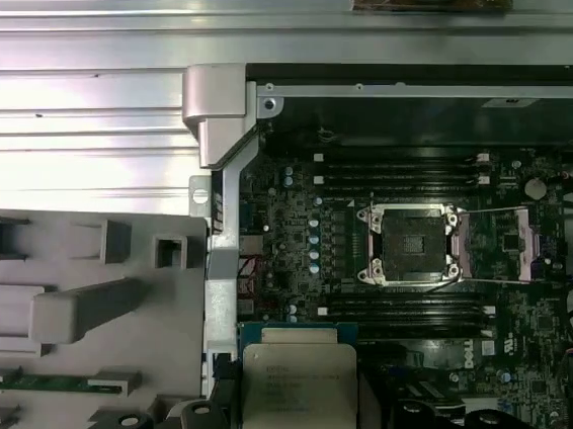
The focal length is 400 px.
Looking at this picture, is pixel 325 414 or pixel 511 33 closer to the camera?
pixel 325 414

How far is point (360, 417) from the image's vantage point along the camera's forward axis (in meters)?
0.138

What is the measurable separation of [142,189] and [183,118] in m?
0.178

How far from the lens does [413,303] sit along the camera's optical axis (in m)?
0.365

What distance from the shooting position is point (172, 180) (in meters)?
0.386

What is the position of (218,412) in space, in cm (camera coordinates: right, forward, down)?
(-1.8, 10.4, 5.2)

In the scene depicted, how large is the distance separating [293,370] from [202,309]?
247mm

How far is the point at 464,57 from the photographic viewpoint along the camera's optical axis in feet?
1.339

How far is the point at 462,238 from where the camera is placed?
0.362 metres

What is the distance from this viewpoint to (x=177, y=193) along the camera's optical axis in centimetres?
38.5

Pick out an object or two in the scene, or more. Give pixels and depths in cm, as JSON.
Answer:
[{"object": "open motherboard socket", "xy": [408, 245], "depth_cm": 36.8}, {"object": "cpu", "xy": [299, 390], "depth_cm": 14.2}, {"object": "gray tray", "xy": [74, 311], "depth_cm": 23.5}]

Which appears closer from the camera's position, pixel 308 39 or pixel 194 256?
pixel 194 256

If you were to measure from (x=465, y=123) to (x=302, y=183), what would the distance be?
0.469 feet

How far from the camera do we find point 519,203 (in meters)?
0.377

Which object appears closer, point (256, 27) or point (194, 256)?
point (194, 256)

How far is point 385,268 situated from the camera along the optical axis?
0.365 meters

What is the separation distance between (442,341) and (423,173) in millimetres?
155

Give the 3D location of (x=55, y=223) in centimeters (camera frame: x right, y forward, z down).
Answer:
(-22.0, 37.3, 0.8)
